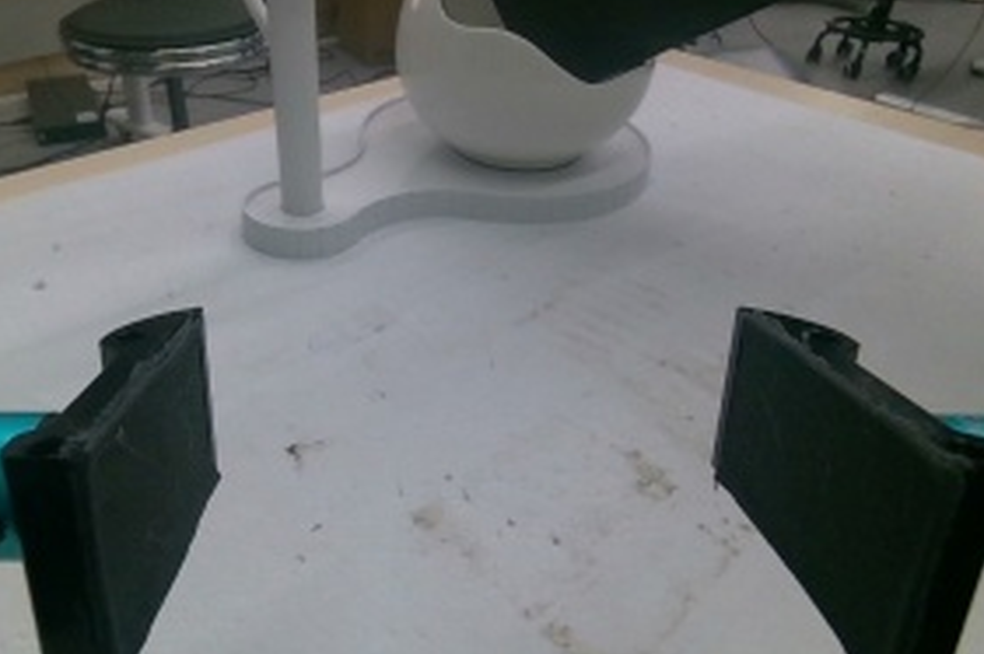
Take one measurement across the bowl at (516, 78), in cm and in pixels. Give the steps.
Actual size ≈ 11.9 cm
Opposite edges: (401, 7), (600, 139)
Size in pixels = √((600 − 401)² + (139 − 7)²) = 239 px
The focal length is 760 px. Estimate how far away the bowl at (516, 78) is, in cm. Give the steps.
Depth = focal length × actual size ÷ size in pixels = 760 × 11.9 ÷ 239 = 37.8 cm
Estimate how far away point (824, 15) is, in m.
3.266
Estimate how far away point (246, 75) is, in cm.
247.5
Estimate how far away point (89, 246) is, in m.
0.358
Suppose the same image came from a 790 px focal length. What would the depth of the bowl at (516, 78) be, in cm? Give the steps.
Depth = focal length × actual size ÷ size in pixels = 790 × 11.9 ÷ 239 = 39.3 cm
